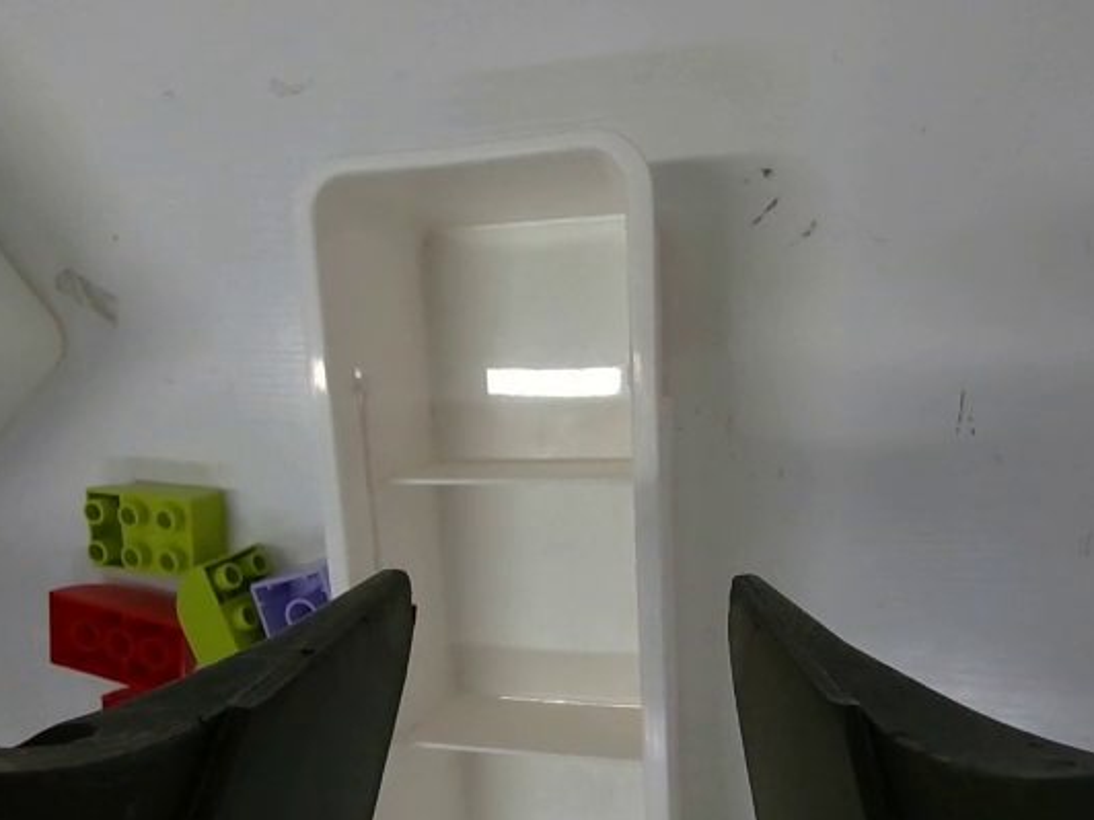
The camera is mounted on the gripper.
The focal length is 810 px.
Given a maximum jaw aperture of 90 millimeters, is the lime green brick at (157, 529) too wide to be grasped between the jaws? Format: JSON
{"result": false}
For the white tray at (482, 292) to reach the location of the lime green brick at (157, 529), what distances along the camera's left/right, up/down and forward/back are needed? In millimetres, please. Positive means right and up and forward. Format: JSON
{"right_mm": -125, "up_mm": -80, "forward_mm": 29}
